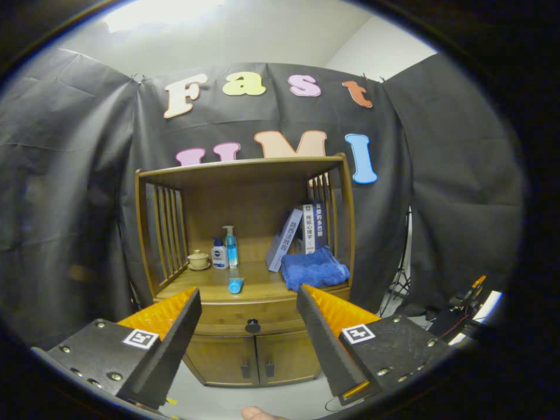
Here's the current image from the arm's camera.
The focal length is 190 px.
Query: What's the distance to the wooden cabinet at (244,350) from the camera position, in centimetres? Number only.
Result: 38.5
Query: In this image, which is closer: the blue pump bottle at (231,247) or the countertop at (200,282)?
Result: countertop
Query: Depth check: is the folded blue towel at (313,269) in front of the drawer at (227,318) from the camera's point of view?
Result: nope
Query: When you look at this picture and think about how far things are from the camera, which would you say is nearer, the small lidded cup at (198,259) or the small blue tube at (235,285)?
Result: small blue tube
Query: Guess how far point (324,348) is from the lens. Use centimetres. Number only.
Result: 7.2
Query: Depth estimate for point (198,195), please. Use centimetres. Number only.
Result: 73.4
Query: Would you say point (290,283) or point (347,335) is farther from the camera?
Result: point (290,283)
